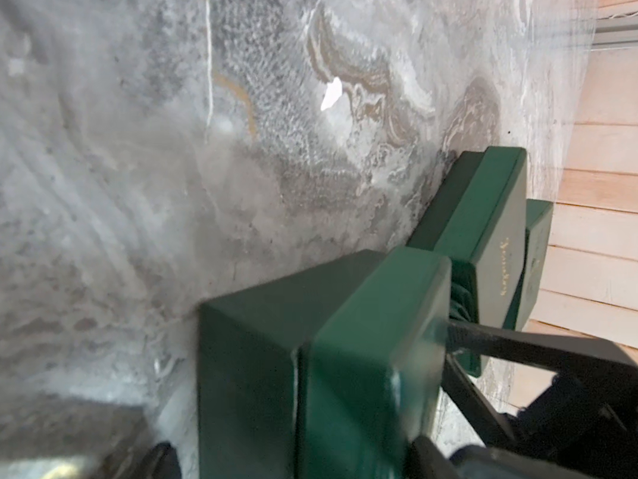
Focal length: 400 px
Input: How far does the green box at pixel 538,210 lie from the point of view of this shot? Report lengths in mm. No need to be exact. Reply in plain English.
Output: It's roughly 294 mm from the lens.
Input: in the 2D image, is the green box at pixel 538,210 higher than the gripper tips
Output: Yes.
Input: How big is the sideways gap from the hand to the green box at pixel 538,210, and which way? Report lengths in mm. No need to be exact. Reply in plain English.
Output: It's 181 mm to the right.
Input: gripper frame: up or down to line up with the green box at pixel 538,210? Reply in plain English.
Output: Move the gripper down.
